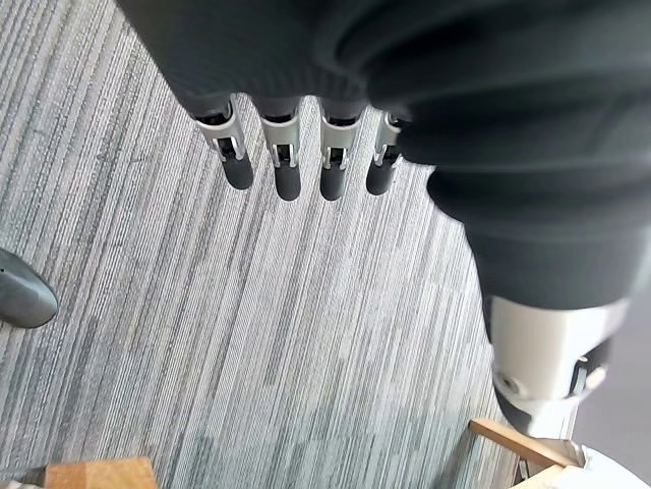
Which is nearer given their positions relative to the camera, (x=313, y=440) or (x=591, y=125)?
(x=591, y=125)

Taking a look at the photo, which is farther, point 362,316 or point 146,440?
point 362,316

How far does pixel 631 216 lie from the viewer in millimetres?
56

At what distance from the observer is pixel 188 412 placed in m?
0.605

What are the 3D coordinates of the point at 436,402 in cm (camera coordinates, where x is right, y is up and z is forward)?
(33.4, -44.7, 102.3)

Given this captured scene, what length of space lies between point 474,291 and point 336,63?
43.19 inches

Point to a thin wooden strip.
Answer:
(523,445)

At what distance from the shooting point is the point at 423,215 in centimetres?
87.7

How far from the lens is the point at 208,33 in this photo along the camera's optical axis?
62 mm

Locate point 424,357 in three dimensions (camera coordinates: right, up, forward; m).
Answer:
(0.278, -0.283, 0.962)

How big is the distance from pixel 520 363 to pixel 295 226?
24.03 inches

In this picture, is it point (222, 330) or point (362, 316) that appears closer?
point (222, 330)

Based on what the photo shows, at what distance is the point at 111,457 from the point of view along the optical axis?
1.765ft

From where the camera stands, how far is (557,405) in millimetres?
92

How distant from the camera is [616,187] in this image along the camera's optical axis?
0.054m

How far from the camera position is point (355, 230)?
76.1 centimetres

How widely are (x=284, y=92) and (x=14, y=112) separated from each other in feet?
1.862

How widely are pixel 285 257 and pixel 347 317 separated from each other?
0.753ft
